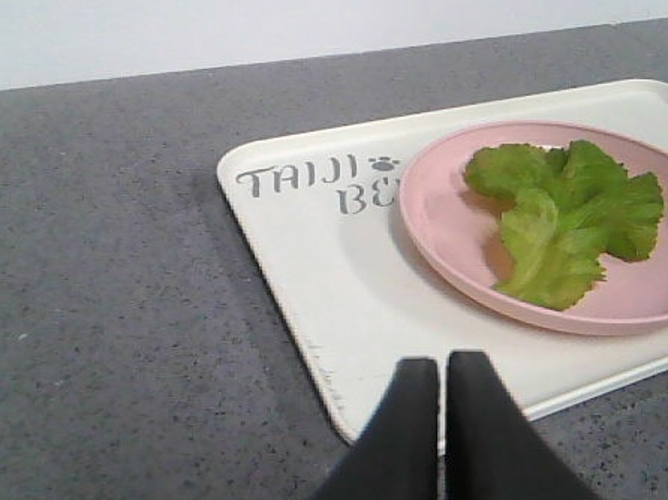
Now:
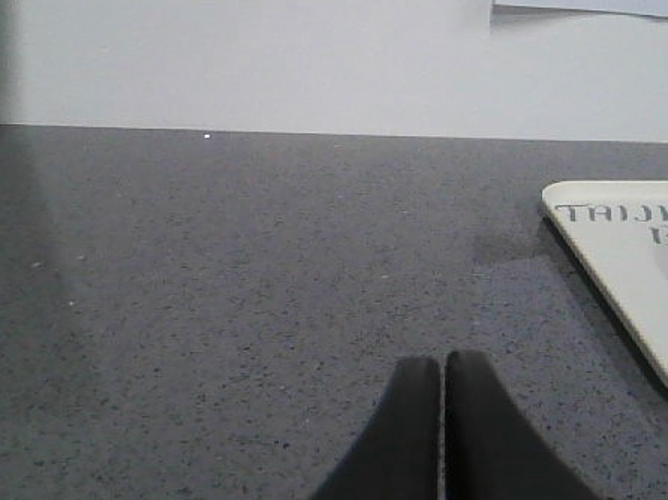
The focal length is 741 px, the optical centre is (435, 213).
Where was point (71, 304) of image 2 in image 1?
out of view
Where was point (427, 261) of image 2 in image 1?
[80, 296]
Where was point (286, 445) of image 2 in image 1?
out of view
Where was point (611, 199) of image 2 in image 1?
[299, 156]
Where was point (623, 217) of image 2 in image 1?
[310, 180]
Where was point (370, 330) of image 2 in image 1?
[4, 431]
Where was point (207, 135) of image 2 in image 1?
out of view
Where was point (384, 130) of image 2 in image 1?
[26, 81]
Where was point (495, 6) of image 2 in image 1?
out of view
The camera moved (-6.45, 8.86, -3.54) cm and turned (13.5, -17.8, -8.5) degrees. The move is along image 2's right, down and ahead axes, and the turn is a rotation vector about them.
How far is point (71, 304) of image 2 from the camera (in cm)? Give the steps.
In image 1: out of view, so can't triangulate
Depth ≈ 36.4 cm
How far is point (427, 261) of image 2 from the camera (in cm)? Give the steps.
In image 1: (80, 296)
Lens distortion: small
With the camera's turn undone = (80, 296) rotated by (-13.5, 17.8, 8.5) degrees = (304, 429)
Shift in y = 429 - 261 = 168 px
Pixels from centre = 429 - 213 = 216 px
Depth = (focal length × move down - pixels from centre × move ahead) / shift = (741 × 8.86 - 216 × (-3.54)) / 168 = (6565.26 - (-764.64)) / 168 = 7329.9 / 168 = 43.6 cm
